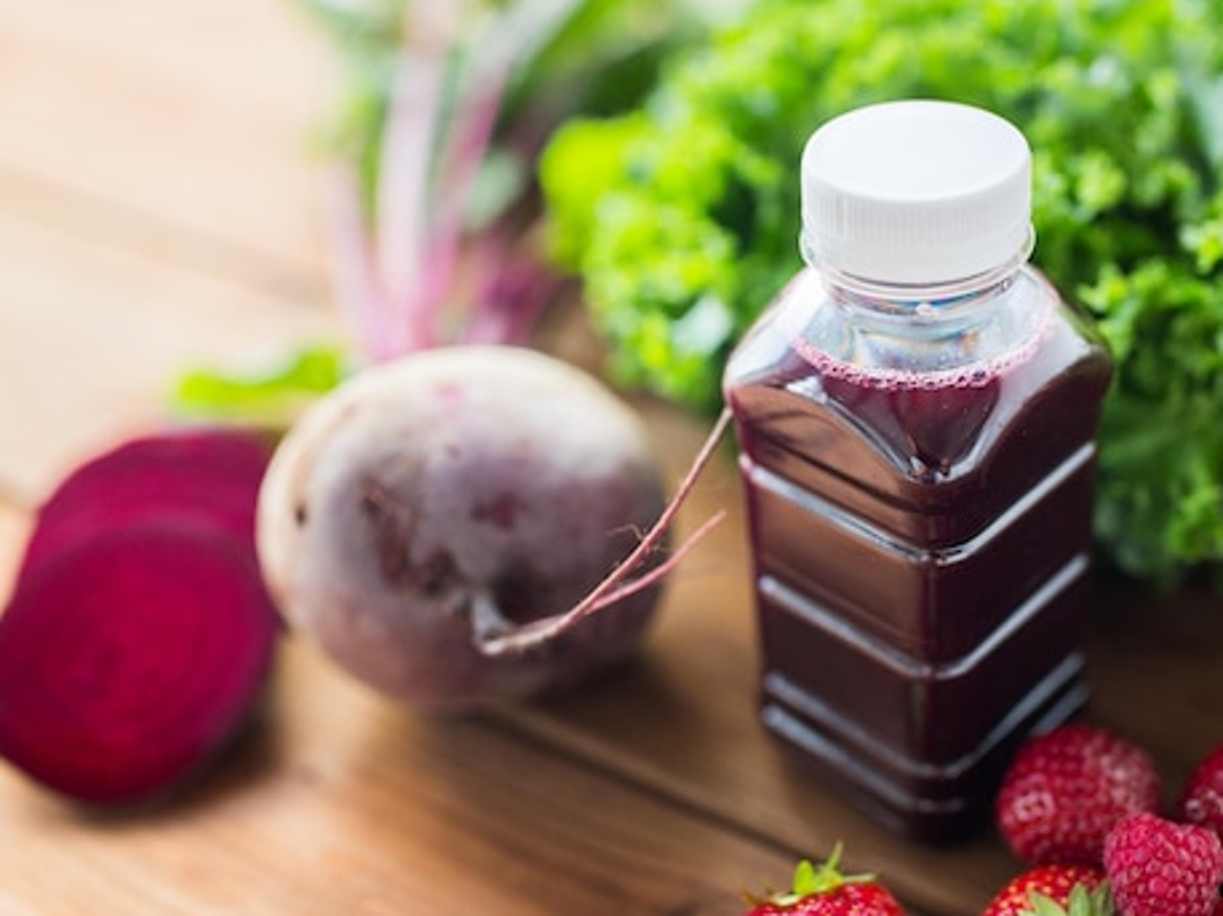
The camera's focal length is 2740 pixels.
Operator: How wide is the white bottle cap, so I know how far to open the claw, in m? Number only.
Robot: 0.037
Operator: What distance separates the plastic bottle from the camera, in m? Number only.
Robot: 0.454
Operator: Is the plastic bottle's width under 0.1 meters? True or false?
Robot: true
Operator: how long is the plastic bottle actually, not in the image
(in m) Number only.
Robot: 0.126
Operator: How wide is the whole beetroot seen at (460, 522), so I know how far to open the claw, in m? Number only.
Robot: 0.077
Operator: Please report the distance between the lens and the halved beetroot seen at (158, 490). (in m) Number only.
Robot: 0.566
